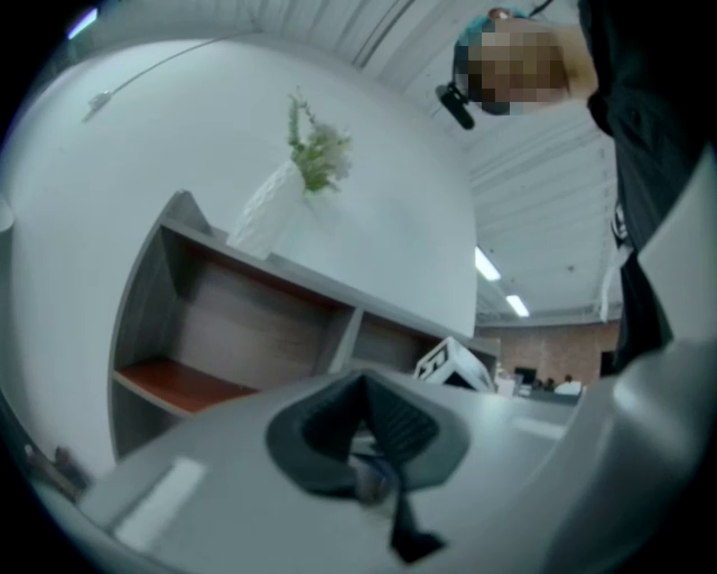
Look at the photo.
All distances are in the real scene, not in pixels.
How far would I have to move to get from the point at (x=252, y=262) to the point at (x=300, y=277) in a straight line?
Straight-line distance, the point at (x=252, y=262) to the point at (x=300, y=277): 6.4 centimeters.
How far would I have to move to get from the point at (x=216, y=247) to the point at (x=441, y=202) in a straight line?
Straight-line distance, the point at (x=216, y=247) to the point at (x=441, y=202): 81.2 centimeters.
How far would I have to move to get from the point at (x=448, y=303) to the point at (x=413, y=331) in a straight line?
Straight-line distance, the point at (x=448, y=303) to the point at (x=413, y=331): 32.7 centimeters.
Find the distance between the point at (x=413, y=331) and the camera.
In this image, the depth of the point at (x=413, y=331) is roughly 33.3 centimeters.
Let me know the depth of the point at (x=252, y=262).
The point at (x=252, y=262) is at a depth of 18.7 centimeters.
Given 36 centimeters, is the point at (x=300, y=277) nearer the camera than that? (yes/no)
yes
